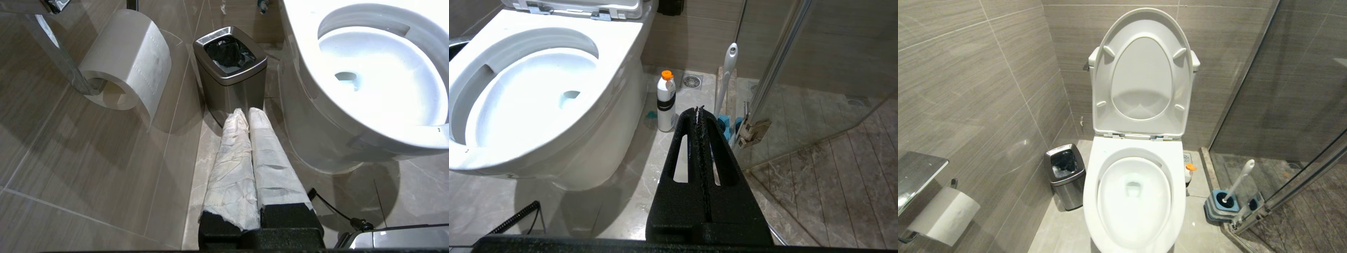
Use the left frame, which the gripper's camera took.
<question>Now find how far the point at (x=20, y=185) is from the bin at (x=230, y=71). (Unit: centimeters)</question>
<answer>58.3 centimetres</answer>
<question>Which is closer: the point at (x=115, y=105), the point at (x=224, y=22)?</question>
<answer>the point at (x=115, y=105)</answer>
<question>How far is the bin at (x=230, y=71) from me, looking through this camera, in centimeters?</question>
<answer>71.0 centimetres</answer>
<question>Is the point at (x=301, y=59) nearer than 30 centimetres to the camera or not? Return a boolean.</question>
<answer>false</answer>
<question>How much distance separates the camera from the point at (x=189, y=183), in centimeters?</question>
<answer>77.0 centimetres</answer>
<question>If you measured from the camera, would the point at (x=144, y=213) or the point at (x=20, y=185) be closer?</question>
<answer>the point at (x=20, y=185)</answer>
